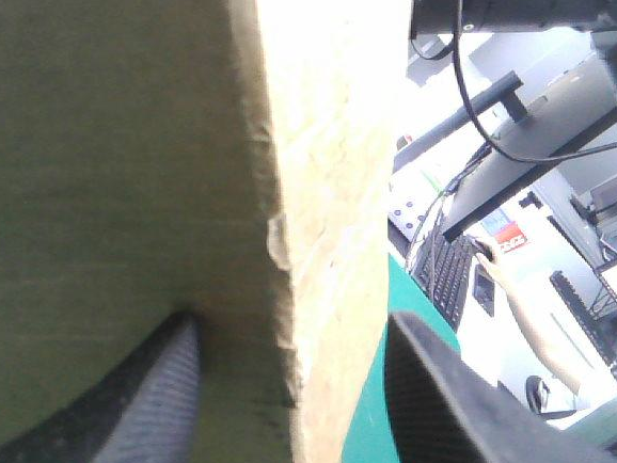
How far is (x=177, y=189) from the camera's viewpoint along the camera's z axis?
100 millimetres

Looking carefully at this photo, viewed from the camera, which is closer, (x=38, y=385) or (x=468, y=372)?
(x=468, y=372)

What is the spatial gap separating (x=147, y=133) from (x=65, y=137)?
17 mm

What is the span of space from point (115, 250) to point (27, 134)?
0.028 metres

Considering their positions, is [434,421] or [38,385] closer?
[434,421]

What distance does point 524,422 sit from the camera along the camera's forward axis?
77 millimetres

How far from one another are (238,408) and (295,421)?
1.4cm

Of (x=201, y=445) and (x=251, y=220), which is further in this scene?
(x=201, y=445)

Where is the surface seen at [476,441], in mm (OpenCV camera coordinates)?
(22, 27, 72)

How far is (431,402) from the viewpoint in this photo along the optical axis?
89mm

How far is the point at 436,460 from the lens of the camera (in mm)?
88

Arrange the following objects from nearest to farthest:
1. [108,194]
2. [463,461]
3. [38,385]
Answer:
[463,461]
[108,194]
[38,385]

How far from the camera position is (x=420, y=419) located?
0.096 metres

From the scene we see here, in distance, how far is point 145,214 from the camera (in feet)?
0.343

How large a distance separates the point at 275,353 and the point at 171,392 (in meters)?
0.030

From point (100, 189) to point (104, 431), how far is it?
4.9cm

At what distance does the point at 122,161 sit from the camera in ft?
0.324

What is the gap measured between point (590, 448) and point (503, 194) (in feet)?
3.119

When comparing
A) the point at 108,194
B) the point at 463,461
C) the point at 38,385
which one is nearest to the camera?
the point at 463,461

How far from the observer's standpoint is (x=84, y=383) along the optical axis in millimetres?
138

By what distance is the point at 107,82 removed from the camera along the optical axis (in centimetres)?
9.0

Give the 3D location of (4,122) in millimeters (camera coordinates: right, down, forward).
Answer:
(-57, -21, 98)

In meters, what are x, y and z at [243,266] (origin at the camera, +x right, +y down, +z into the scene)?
(-0.013, 0.007, 0.108)
